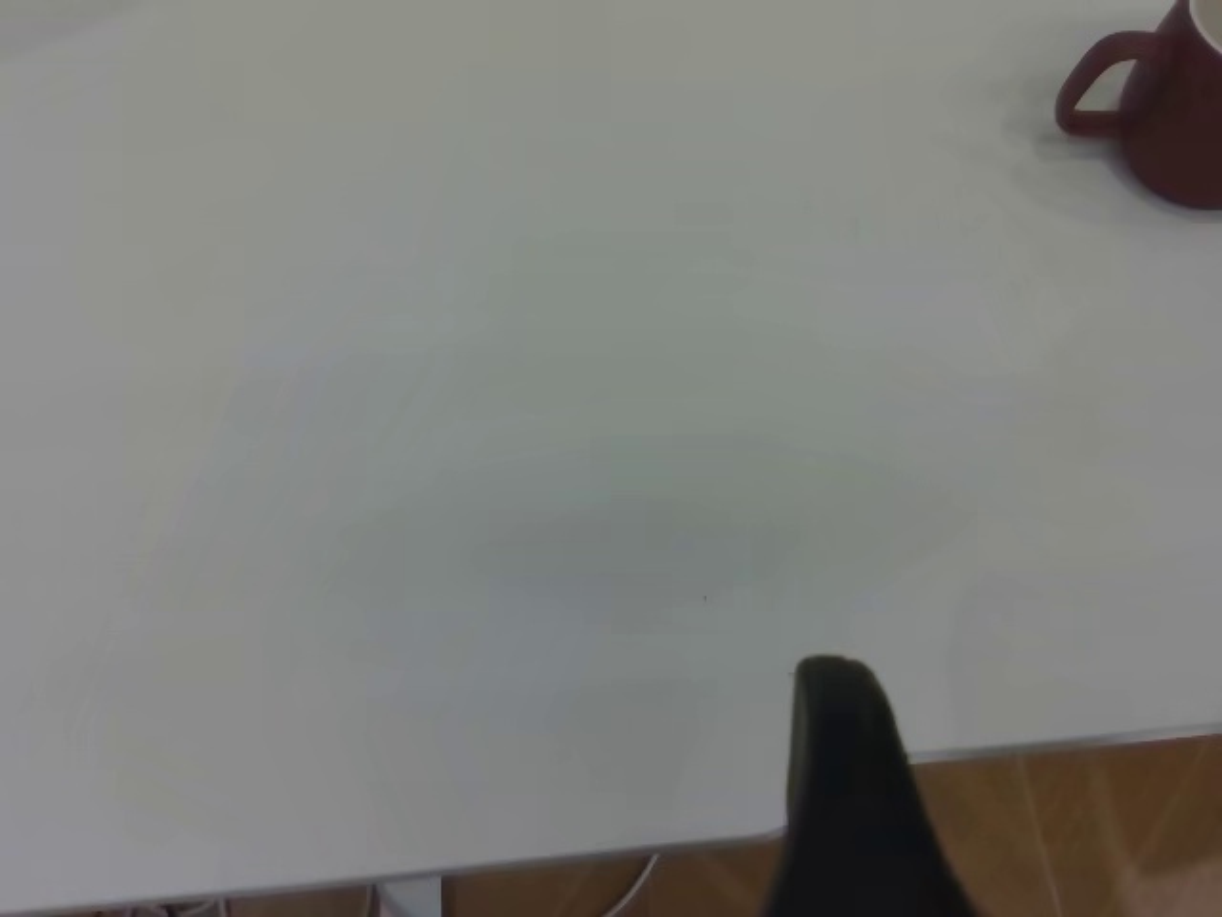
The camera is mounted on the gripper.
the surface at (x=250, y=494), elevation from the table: 0in
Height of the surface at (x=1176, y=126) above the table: 2in
